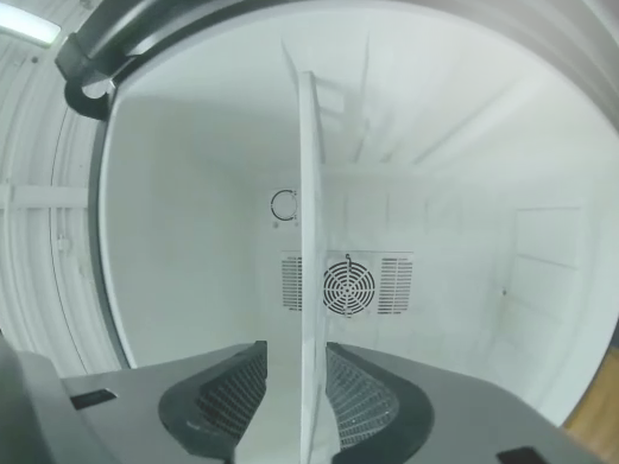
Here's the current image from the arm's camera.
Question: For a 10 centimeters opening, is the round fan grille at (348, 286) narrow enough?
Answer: yes

